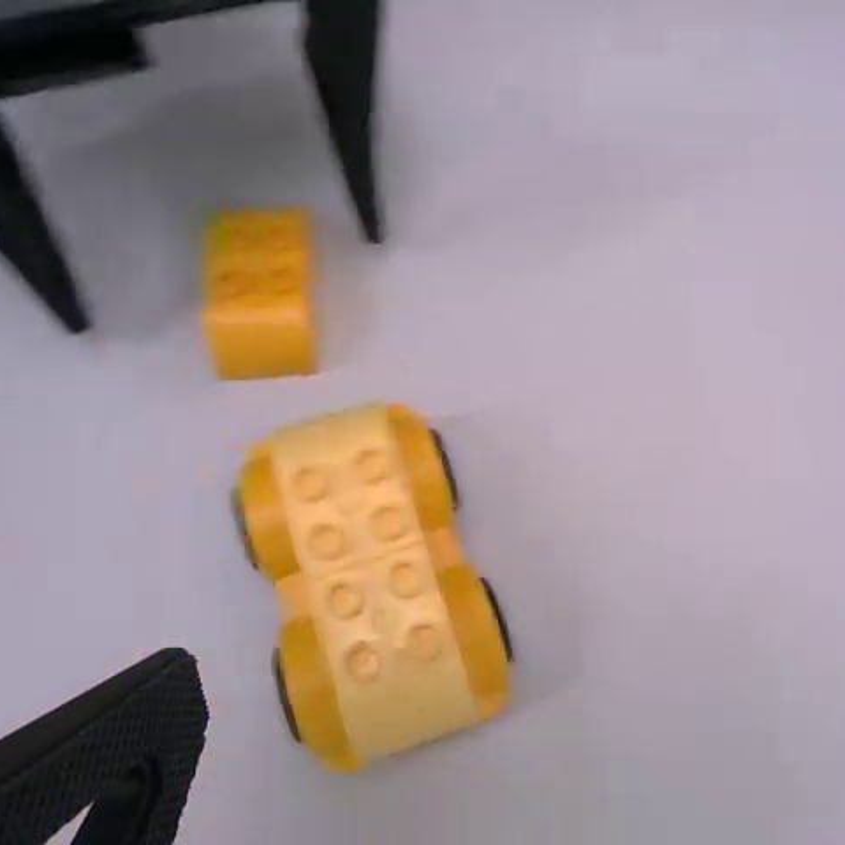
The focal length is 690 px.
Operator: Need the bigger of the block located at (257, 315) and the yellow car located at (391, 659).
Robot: yellow car
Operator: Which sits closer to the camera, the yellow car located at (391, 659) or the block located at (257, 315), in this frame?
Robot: yellow car
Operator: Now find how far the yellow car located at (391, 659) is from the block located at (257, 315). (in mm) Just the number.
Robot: 113
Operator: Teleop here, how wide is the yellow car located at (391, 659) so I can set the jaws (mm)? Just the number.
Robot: 51
